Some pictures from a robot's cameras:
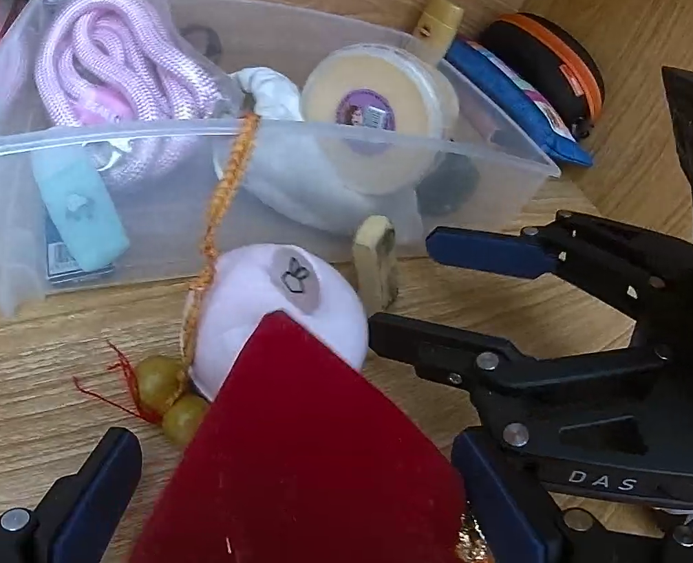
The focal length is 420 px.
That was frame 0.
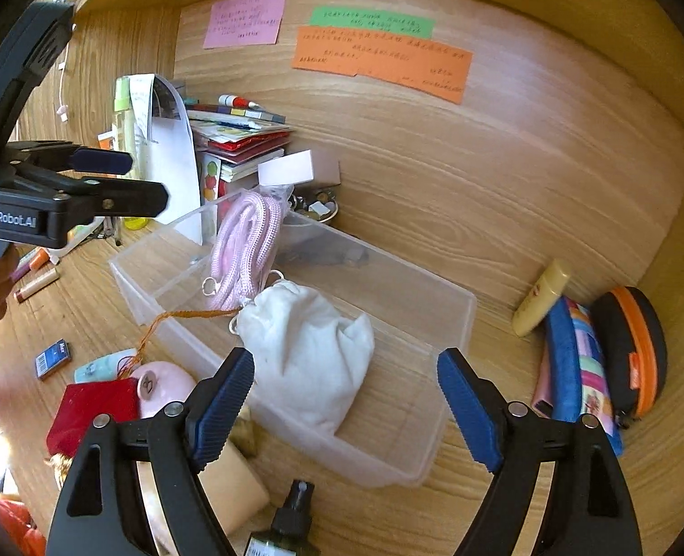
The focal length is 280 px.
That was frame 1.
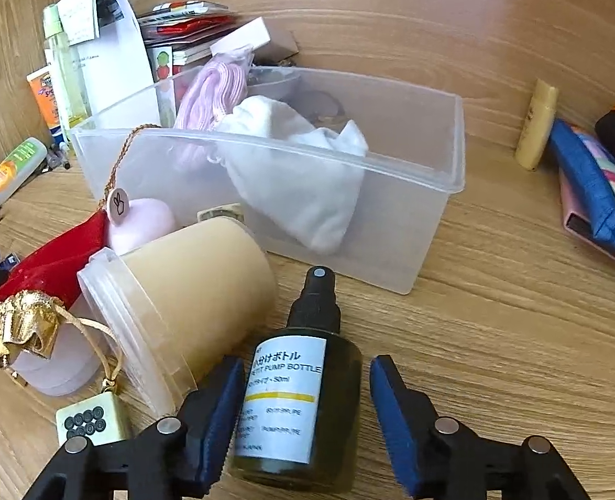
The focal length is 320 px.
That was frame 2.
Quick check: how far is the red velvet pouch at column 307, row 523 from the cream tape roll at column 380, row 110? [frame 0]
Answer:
6 inches
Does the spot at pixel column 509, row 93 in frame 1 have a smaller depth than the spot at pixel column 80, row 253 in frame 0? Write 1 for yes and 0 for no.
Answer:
0
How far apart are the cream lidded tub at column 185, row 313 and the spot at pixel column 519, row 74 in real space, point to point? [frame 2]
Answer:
15 inches
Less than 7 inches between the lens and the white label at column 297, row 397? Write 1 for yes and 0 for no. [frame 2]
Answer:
1
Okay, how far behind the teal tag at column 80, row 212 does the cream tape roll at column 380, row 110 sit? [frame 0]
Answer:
2 inches
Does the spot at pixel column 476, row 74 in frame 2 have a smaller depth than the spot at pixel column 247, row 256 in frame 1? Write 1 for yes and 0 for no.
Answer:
0
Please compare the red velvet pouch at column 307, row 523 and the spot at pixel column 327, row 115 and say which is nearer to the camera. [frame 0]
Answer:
the red velvet pouch at column 307, row 523
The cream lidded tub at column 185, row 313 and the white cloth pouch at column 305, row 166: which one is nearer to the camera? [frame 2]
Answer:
the cream lidded tub
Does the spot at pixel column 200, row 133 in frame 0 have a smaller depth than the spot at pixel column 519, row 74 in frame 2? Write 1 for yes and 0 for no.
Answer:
1
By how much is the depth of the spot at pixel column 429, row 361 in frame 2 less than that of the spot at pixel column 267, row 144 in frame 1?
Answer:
6 inches
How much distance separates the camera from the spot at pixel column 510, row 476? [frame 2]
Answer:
2 inches
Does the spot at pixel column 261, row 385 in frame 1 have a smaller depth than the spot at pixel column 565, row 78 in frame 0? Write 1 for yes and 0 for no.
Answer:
1
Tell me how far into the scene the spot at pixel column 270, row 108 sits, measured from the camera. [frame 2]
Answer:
7 inches
